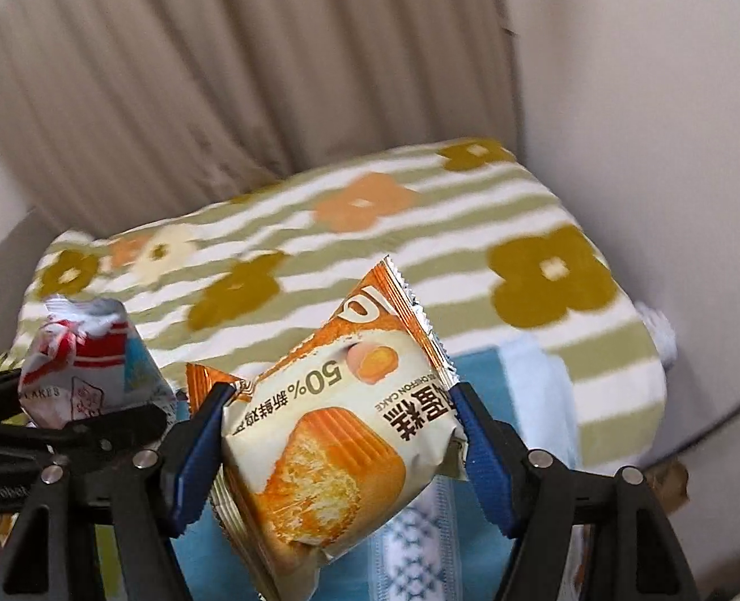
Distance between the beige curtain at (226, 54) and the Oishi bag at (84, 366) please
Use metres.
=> 1.195 metres
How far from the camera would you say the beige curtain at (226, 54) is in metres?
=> 0.868 metres
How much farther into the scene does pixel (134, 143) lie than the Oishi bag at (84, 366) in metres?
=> 0.950 metres
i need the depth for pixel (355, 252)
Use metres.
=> 0.810 metres
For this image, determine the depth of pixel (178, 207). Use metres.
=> 1.322 metres
